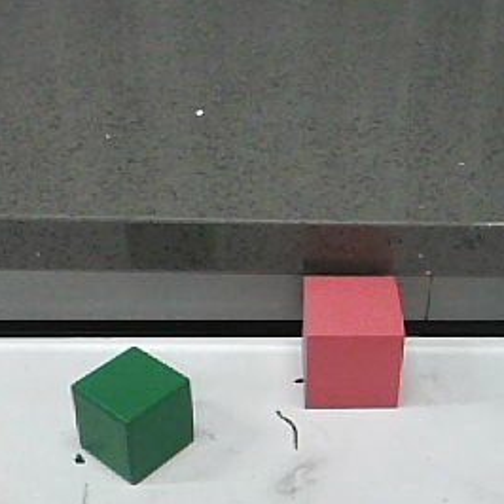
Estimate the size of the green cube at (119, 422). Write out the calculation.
Physical size ≈ 7.5 cm
Edges: (83, 450), (183, 375)
Size in pixels = √((183 - 83)² + (450 - 375)²) = 125 px
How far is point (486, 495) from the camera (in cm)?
52.7
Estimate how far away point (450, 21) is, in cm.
87.8
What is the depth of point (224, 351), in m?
0.619
